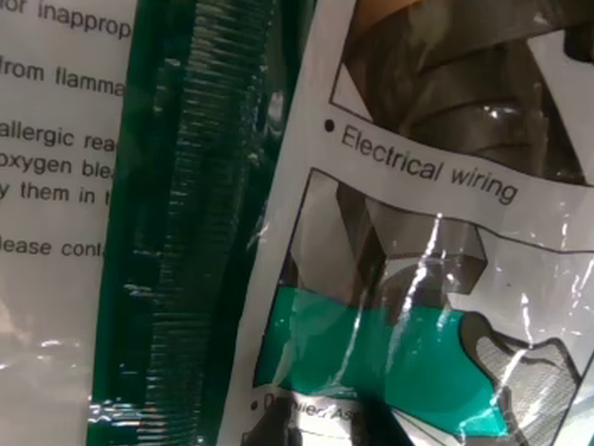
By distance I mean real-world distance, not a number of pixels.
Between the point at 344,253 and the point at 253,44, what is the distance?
2.9cm

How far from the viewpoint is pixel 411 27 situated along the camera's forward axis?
0.202ft

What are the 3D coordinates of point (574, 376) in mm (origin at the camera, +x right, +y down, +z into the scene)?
(41, 22, 77)

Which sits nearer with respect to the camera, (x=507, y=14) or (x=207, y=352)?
(x=507, y=14)

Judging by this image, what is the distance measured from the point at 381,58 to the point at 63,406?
65 millimetres

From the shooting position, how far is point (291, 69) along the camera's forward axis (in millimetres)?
66

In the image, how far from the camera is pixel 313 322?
80mm

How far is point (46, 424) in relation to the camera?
80 millimetres

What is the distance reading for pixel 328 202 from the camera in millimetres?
72

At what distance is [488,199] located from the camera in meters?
0.07

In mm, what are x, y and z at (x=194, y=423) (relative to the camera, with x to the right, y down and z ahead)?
(-16, 31, 86)

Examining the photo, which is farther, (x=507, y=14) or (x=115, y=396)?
(x=115, y=396)

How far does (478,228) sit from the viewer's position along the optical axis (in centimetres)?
7.1

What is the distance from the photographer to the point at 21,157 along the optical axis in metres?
0.07

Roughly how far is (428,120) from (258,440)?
49 millimetres

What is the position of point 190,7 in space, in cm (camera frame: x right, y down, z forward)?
(-1.2, -2.4, 6.3)

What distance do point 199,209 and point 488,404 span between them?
2.01 inches

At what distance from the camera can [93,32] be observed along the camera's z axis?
62 millimetres

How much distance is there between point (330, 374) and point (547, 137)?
46 millimetres
